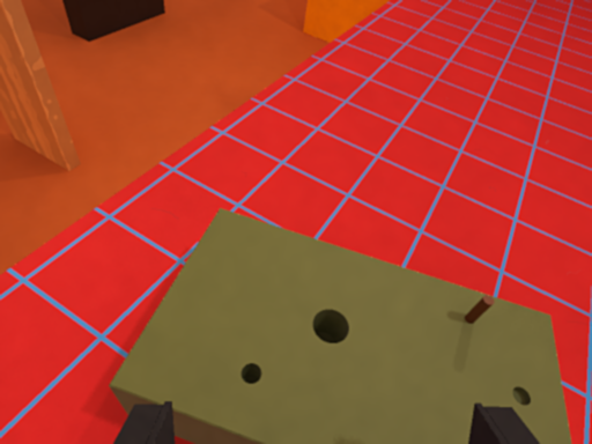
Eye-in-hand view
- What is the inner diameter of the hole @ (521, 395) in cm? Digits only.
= 0.6
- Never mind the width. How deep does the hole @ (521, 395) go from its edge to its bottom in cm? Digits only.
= 0.3
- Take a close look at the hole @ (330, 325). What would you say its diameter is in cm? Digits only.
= 1.4
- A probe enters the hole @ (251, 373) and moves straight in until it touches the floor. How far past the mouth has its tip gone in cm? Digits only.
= 1.1
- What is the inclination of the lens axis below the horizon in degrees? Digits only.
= 48
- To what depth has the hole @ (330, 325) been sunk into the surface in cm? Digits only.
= 2.0
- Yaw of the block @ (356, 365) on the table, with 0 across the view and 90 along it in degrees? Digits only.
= 17
